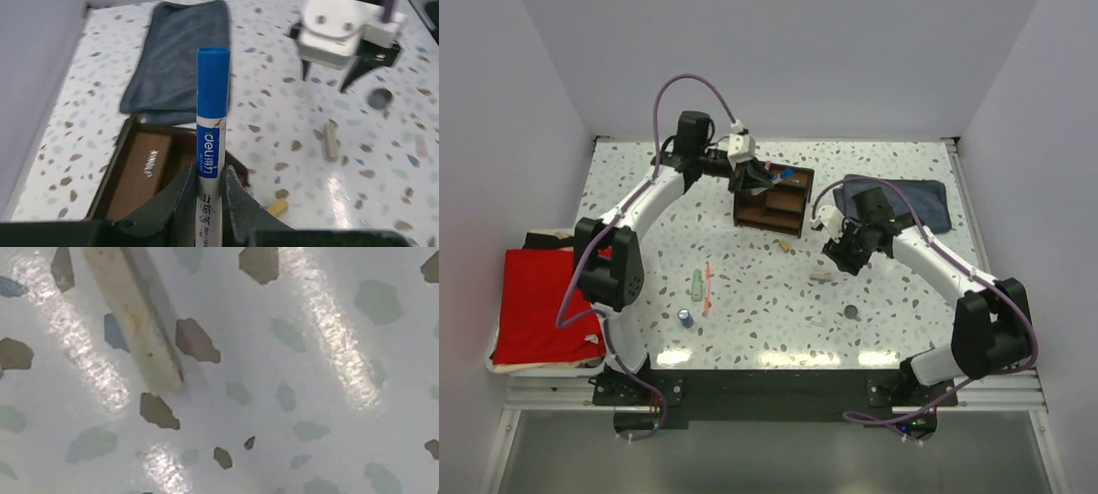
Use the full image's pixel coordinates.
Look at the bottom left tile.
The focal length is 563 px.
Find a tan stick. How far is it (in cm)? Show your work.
Location: (139, 311)
Endpoints: (118, 324), (153, 308)
Span in pixels = √((153 - 118)² + (324 - 308)²) = 38 px
Real span ≈ 1.3 cm
Depth = focal length · real span / span in pixels = 563 · 1.3 / 38 = 19.3 cm
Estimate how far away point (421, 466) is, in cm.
23.4
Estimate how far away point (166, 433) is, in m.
0.220
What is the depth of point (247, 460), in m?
0.227
